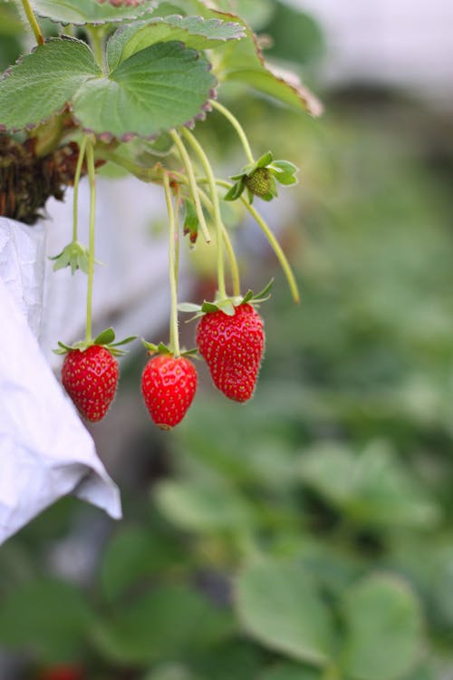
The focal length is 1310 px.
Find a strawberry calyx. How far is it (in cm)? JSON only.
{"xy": [226, 303], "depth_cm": 57.7}
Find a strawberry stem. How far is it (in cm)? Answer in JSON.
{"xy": [91, 238], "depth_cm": 55.3}
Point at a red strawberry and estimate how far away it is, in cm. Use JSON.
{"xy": [233, 349], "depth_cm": 57.2}
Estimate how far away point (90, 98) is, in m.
0.518
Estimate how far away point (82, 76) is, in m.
0.539
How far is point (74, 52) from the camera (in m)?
0.545
